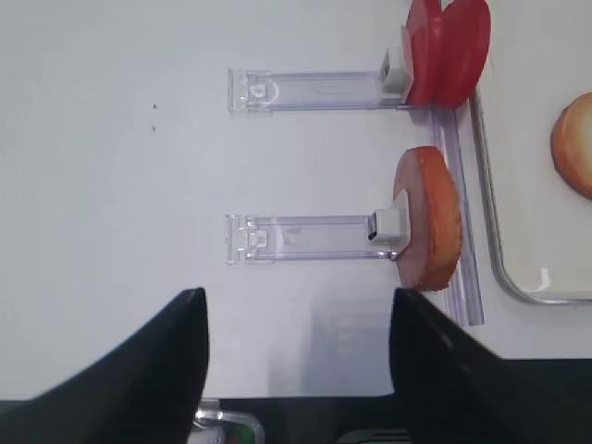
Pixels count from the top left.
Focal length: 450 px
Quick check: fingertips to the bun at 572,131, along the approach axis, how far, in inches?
~9.7 inches.
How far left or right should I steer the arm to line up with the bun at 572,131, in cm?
21.5 centimeters right.
